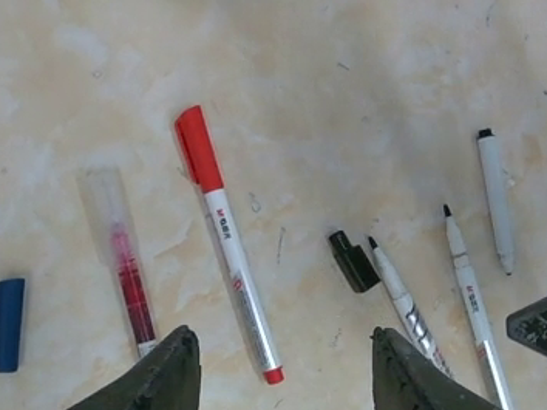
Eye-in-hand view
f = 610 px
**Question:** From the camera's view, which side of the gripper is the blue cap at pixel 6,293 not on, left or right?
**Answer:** right

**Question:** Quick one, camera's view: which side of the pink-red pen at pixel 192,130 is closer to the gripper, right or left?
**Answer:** right

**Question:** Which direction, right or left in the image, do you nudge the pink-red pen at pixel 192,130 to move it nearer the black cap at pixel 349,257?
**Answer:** right

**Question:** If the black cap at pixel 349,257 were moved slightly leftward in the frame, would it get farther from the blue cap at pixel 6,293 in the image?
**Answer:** no

